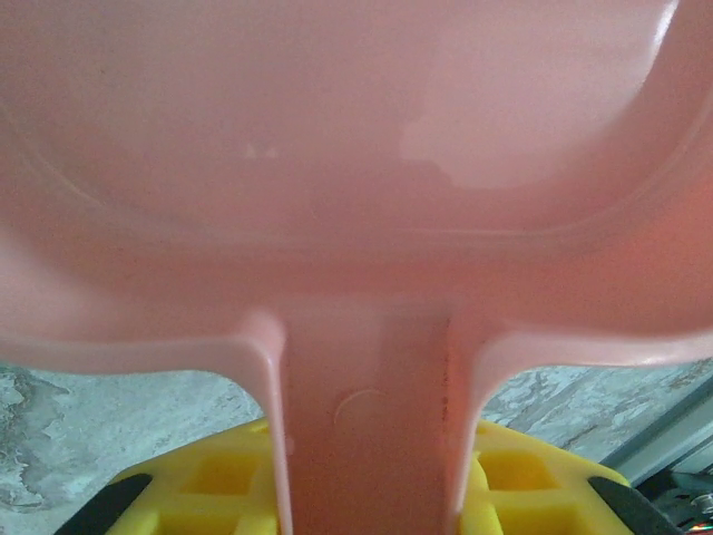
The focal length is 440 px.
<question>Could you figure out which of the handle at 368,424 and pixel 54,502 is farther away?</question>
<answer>That would be pixel 54,502.</answer>
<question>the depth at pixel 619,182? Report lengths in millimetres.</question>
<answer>It's about 78 millimetres away.</answer>
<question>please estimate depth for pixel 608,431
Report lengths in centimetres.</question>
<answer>I'd estimate 21.2 centimetres.</answer>
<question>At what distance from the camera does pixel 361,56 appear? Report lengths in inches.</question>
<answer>2.9 inches or so.</answer>
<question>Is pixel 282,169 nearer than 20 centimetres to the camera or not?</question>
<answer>Yes</answer>
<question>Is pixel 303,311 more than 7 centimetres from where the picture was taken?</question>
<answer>No</answer>
